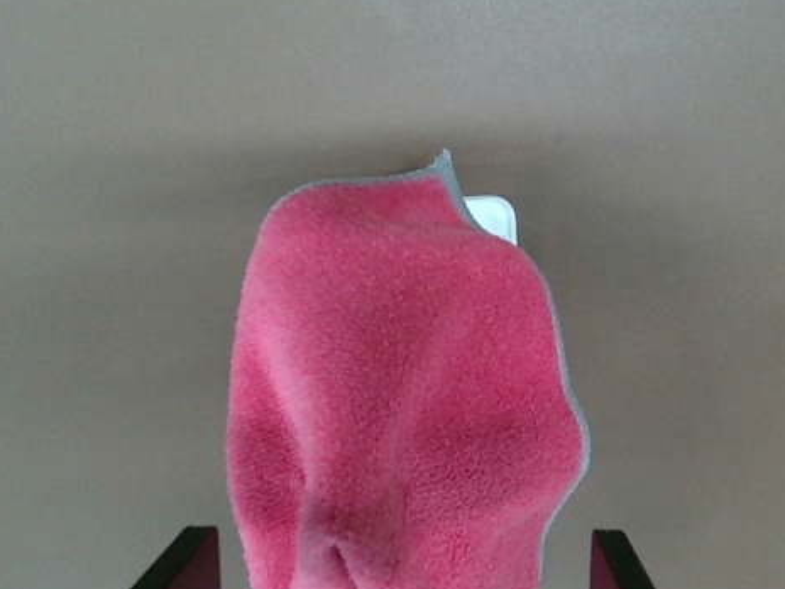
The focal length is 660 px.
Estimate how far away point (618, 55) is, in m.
0.287
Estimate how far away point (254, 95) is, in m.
0.295
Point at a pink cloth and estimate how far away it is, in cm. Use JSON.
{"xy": [406, 429], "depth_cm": 18.1}
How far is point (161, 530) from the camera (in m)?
0.376
